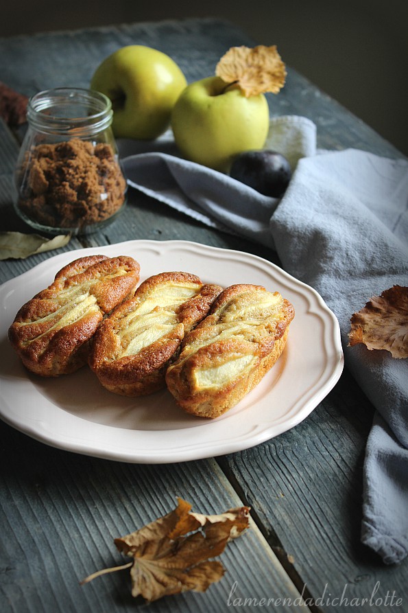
Quick one: the jar rim seen at (68, 100) or the glass jar seen at (69, 163), which is bigger?
Answer:
glass jar
how far is the green apple seen at (218, 123) from the golden brown pastry crust seen at (71, 313) in real life
(Unit: inches) Number only.
Answer:
9.4
Is the dark purple plum seen at (262, 171) nearer to the camera than the golden brown pastry crust seen at (71, 313), or the other way round?
Answer:
golden brown pastry crust
I'm curious how wide the glass jar seen at (69, 163) is. (Unit: inches) Number only.
Answer:
2.8
Does the green apple seen at (218, 123) measure less than 1.5 inches from side to side? Yes or no?
Answer:
No.
Measure the dark purple plum seen at (262, 171) for me, longest side. (Unit: inches) Number only.
Answer:
1.8
